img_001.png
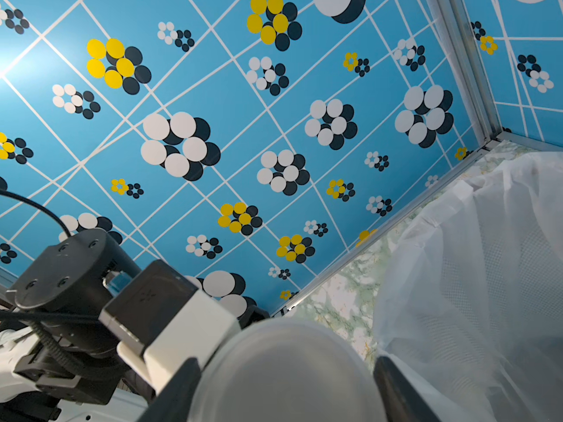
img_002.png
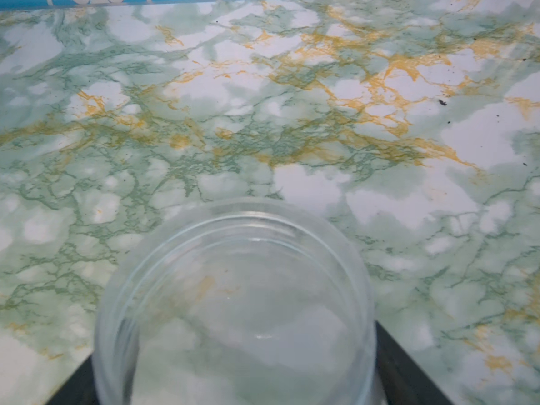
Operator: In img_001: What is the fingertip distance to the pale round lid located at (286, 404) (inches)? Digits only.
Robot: 0.7
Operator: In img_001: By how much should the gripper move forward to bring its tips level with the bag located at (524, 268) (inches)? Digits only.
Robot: 7.0
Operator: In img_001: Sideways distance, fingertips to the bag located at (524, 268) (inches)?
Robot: right by 9.6
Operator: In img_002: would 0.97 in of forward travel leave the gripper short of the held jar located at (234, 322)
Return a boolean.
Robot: true
